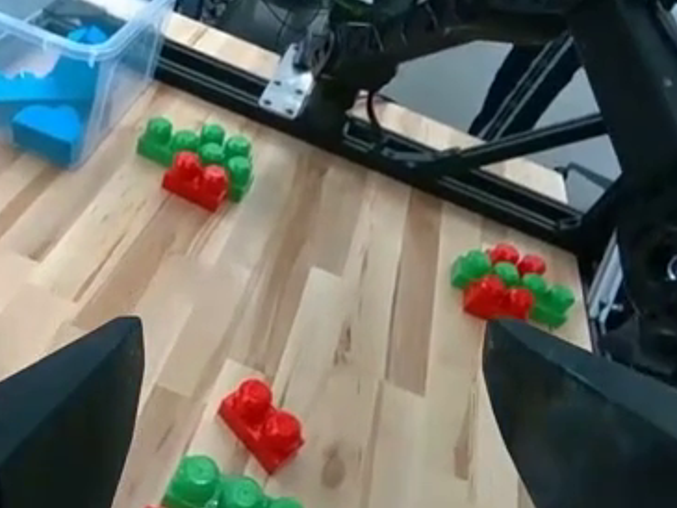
Compute the depth of the point at column 236, row 501 in camera coordinates. Measure in centimeters. Just the number.
39
Tell me if the point at column 10, row 121 is nearer to the camera than 130 centimetres.
yep
Depth estimate for the point at column 13, row 347, please. Measure in centimeters. Just the number.
43
